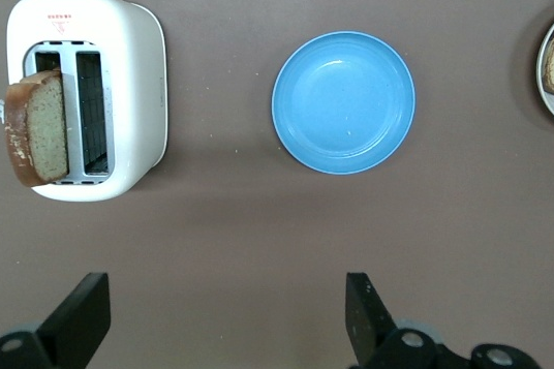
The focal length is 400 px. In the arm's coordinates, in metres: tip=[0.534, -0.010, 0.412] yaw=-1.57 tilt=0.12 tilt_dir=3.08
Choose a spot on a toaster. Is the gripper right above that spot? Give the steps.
Toaster: pixel (102, 39)
Where the gripper would land: (249, 112)
Gap right in the image ≈ -0.142 m
Gap up in the image ≈ 0.102 m
Image right, in the arm's axes = (cos(yaw), sin(yaw)) = (cos(-1.57), sin(-1.57)) = (0.001, -1.000)
Image up, in the arm's axes = (-sin(yaw), cos(yaw)) = (1.000, 0.001)
Move = gap right × image right + gap up × image up = -0.142 × (0.001, -1.000) + 0.102 × (1.000, 0.001) = (0.102, 0.142) m
Goal = tip + move = (0.534, -0.010) + (0.102, 0.142) = (0.636, 0.132) m
Distance to move = √(0.102² + 0.142²) = 0.175 m
Lined up (within 0.02 m)? 0.175 ≥ 0.02, so no
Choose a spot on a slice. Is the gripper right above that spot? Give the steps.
Slice: pixel (36, 140)
Where the gripper would land: (249, 112)
Gap right in the image ≈ -0.190 m
Gap up in the image ≈ 0.013 m (as if seen from straight overhead; perspective puts the point's pixel below the landing spot)
Image right, in the arm's axes = (cos(yaw), sin(yaw)) = (cos(-1.57), sin(-1.57)) = (0.001, -1.000)
Image up, in the arm's axes = (-sin(yaw), cos(yaw)) = (1.000, 0.001)
Move = gap right × image right + gap up × image up = -0.190 × (0.001, -1.000) + 0.013 × (1.000, 0.001) = (0.013, 0.190) m
Goal = tip + move = (0.534, -0.010) + (0.013, 0.190) = (0.547, 0.180) m
Distance to move = √(0.013² + 0.190²) = 0.190 m
Lined up (within 0.02 m)? 0.190 ≥ 0.02, so no
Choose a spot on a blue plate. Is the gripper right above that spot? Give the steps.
Blue plate: pixel (344, 88)
Where the gripper would land: (249, 112)
Gap right in the image ≈ 0.134 m
Gap up in the image ≈ 0.032 m
Image right, in the arm's axes = (cos(yaw), sin(yaw)) = (cos(-1.57), sin(-1.57)) = (0.001, -1.000)
Image up, in the arm's axes = (-sin(yaw), cos(yaw)) = (1.000, 0.001)
Move = gap right × image right + gap up × image up = 0.134 × (0.001, -1.000) + 0.032 × (1.000, 0.001) = (0.032, -0.134) m
Goal = tip + move = (0.534, -0.010) + (0.032, -0.134) = (0.566, -0.144) m
Distance to move = √(0.032² + (-0.134)²) = 0.138 m
Lined up (within 0.02 m)? 0.138 ≥ 0.02, so no
